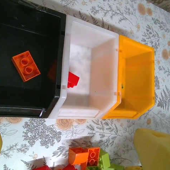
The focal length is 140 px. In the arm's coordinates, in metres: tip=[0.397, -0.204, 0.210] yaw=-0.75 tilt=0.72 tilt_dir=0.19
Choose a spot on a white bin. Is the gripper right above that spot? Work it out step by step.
White bin: at (92, 59)
Going straight down, the gripper lands at: (24, 115)
Error right in the picture ≈ 0.165 m
Error up in the picture ≈ 0.124 m
Picture right, in the arm's axes = (cos(yaw), sin(yaw)) = (cos(-0.75), sin(-0.75)) = (0.732, -0.682)
Picture up, in the arm's axes = (-sin(yaw), cos(yaw)) = (0.682, 0.732)
Move = error right · picture right + error up · picture up = 0.165 · (0.732, -0.682) + 0.124 · (0.682, 0.732) = (0.205, -0.022) m
New position = tip + move = (0.397, -0.204) + (0.205, -0.022) = (0.602, -0.226) m
Distance to move = √(0.205² + (-0.022)²) = 0.206 m
Lined up (within 0.02 m)? 0.206 ≥ 0.02, so no
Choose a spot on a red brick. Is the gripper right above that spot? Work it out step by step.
Red brick: at (72, 79)
Going straight down, the gripper lands at: (24, 115)
Error right in the picture ≈ 0.094 m
Error up in the picture ≈ 0.067 m
Picture right, in the arm's axes = (cos(yaw), sin(yaw)) = (cos(-0.75), sin(-0.75)) = (0.732, -0.682)
Picture up, in the arm's axes = (-sin(yaw), cos(yaw)) = (0.682, 0.732)
Move = error right · picture right + error up · picture up = 0.094 · (0.732, -0.682) + 0.067 · (0.682, 0.732) = (0.115, -0.015) m
New position = tip + move = (0.397, -0.204) + (0.115, -0.015) = (0.512, -0.219) m
Distance to move = √(0.115² + (-0.015)²) = 0.116 m
Lined up (within 0.02 m)? 0.116 ≥ 0.02, so no
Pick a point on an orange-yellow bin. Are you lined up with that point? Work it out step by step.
Orange-yellow bin: at (138, 71)
Going straight down, the gripper lands at: (24, 115)
Error right in the picture ≈ 0.282 m
Error up in the picture ≈ 0.099 m
Picture right, in the arm's axes = (cos(yaw), sin(yaw)) = (cos(-0.75), sin(-0.75)) = (0.732, -0.682)
Picture up, in the arm's axes = (-sin(yaw), cos(yaw)) = (0.682, 0.732)
Move = error right · picture right + error up · picture up = 0.282 · (0.732, -0.682) + 0.099 · (0.682, 0.732) = (0.274, -0.120) m
New position = tip + move = (0.397, -0.204) + (0.274, -0.120) = (0.671, -0.324) m
Distance to move = √(0.274² + (-0.120)²) = 0.299 m
Lined up (within 0.02 m)? 0.299 ≥ 0.02, so no
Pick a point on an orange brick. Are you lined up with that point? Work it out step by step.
Orange brick: at (25, 66)
Going straight down, the gripper lands at: (24, 115)
Error right in the picture ≈ 0.002 m
Error up in the picture ≈ 0.088 m
Picture right, in the arm's axes = (cos(yaw), sin(yaw)) = (cos(-0.75), sin(-0.75)) = (0.732, -0.682)
Picture up, in the arm's axes = (-sin(yaw), cos(yaw)) = (0.682, 0.732)
Move = error right · picture right + error up · picture up = 0.002 · (0.732, -0.682) + 0.088 · (0.682, 0.732) = (0.061, 0.063) m
New position = tip + move = (0.397, -0.204) + (0.061, 0.063) = (0.458, -0.141) m
Distance to move = √(0.061² + 0.063²) = 0.088 m
Lined up (within 0.02 m)? 0.088 ≥ 0.02, so no
